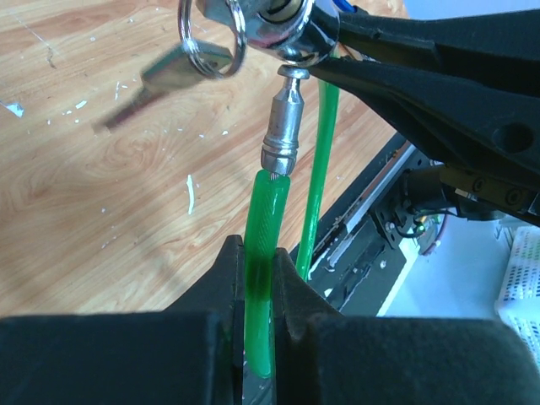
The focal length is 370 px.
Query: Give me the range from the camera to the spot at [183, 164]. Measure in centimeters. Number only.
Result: 31.1
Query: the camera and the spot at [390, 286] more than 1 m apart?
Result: no
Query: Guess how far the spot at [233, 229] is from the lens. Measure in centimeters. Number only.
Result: 33.6
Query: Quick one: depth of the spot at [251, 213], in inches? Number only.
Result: 4.8
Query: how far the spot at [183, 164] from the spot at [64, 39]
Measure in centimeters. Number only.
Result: 12.5
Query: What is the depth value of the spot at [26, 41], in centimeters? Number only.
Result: 24.4
